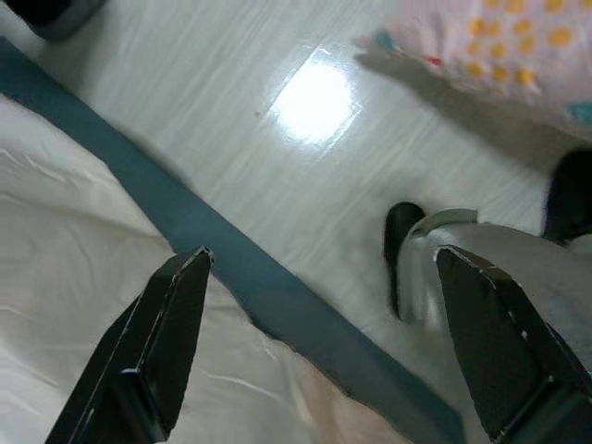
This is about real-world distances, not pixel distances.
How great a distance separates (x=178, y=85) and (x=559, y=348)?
2.191ft

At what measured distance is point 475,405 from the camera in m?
0.090

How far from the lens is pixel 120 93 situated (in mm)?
644

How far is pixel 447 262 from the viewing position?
0.111 meters

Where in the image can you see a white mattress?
(83, 304)

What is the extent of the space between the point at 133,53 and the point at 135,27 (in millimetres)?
41

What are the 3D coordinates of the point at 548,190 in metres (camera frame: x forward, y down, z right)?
(0.587, -0.047, 0.391)

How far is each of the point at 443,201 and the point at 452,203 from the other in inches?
0.63

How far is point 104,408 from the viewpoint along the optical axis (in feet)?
0.210

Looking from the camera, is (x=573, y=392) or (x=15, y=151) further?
(x=15, y=151)

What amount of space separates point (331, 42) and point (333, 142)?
0.533ft

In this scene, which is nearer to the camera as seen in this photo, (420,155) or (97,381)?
(97,381)

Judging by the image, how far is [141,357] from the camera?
7.0cm

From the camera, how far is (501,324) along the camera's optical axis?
0.081 m

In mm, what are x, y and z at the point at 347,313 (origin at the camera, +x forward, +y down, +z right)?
(677, 167, 87)

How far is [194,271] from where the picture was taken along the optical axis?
9.7 centimetres

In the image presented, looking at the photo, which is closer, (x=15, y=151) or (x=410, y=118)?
(x=15, y=151)

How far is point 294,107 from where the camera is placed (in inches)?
24.78
